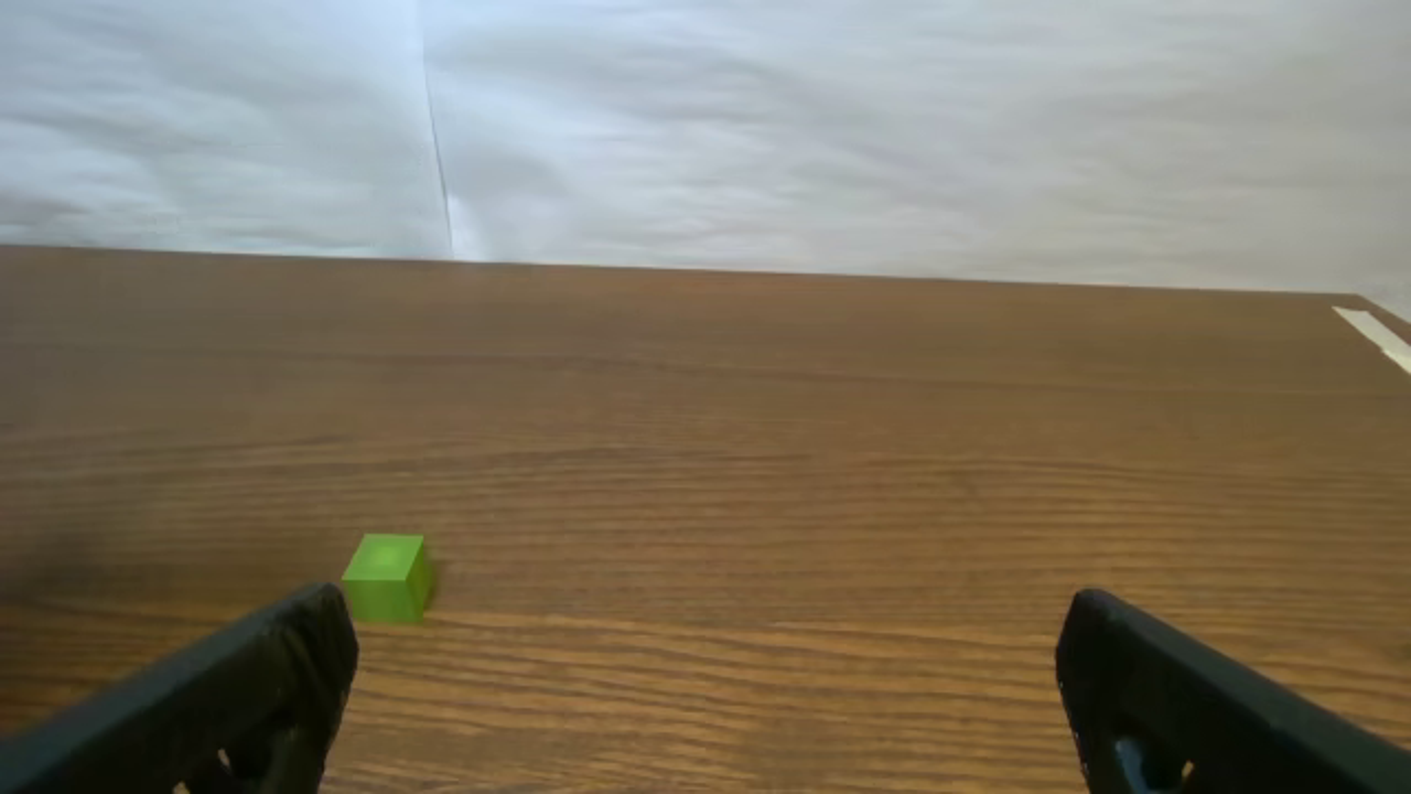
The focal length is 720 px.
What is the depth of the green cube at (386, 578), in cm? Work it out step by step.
Physical size ≈ 3.5 cm
Opposite edges: (342, 576), (430, 580)
Size in the image = √((430 - 342)² + (580 - 576)²) = 88 px
Distance = focal length × physical size / size in the image = 720 × 3.5 / 88 = 28.6 cm
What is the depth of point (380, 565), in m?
0.302
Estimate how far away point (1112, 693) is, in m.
0.086
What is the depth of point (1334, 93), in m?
0.533
